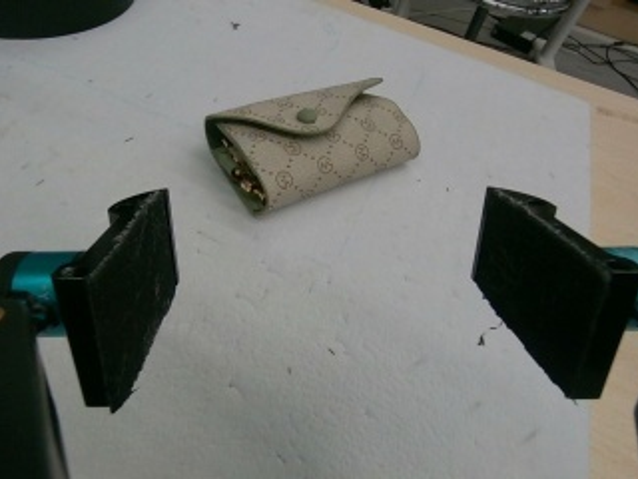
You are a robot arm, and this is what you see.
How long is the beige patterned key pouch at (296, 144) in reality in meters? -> 0.104 m
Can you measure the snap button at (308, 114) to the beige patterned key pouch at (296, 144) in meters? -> 0.018 m
